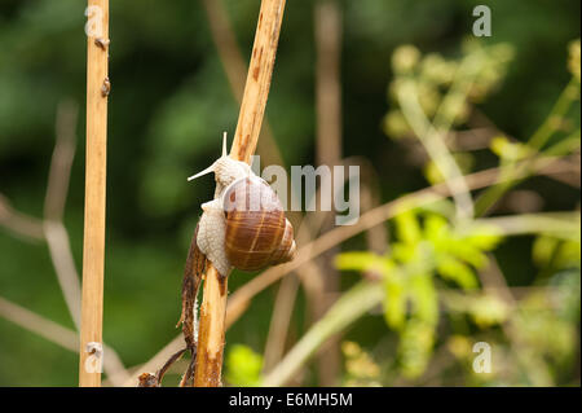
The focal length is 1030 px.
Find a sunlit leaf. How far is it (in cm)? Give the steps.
Pixel: (243, 365)
Endpoints: (238, 345), (247, 385)
Size in pixels = √((247 − 238)² + (385 − 345)²) = 41 px
Physical size ≈ 1.9 cm
Depth = focal length × physical size ÷ size in pixels = 1030 × 1.9 ÷ 41 = 47.7 cm
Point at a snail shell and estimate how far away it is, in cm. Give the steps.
Pixel: (256, 225)
Endpoints: (243, 178), (267, 266)
Size in pixels = √((267 − 243)² + (266 − 178)²) = 91 px
Physical size ≈ 3.4 cm
Depth = focal length × physical size ÷ size in pixels = 1030 × 3.4 ÷ 91 = 38.5 cm
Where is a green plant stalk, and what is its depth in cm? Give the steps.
Pixel: (436, 149)
Endpoints: (402, 86), (471, 216)
Size in pixels = √((471 − 402)² + (216 − 86)²) = 147 px
Physical size ≈ 8.8 cm
Depth = focal length × physical size ÷ size in pixels = 1030 × 8.8 ÷ 147 = 61.7 cm
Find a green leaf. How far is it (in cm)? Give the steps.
Pixel: (415, 347)
Endpoints: (409, 377), (420, 321)
Size in pixels = √((420 − 409)² + (377 − 321)²) = 57 px
Physical size ≈ 3.0 cm
Depth = focal length × physical size ÷ size in pixels = 1030 × 3.0 ÷ 57 = 54.2 cm
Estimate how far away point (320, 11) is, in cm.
80.9
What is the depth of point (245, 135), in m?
0.36
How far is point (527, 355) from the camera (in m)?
0.59
